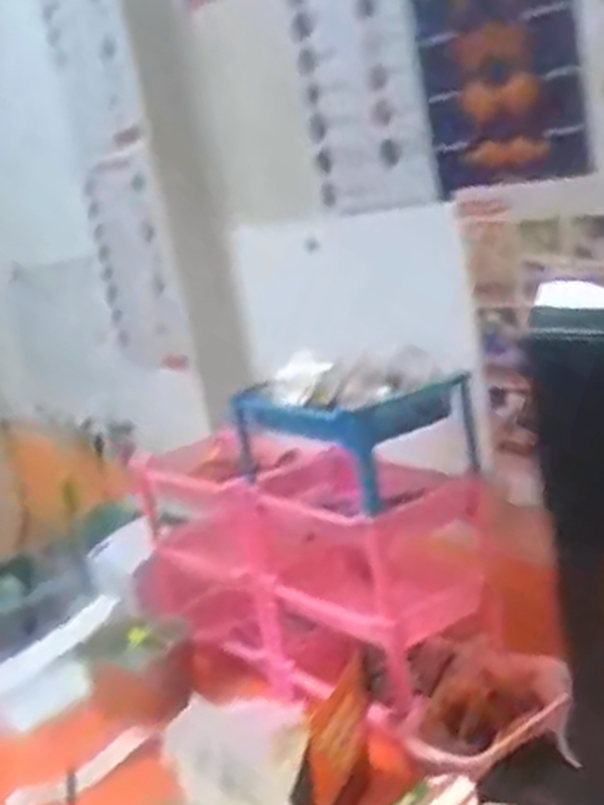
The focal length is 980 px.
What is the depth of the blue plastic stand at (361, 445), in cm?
135.0
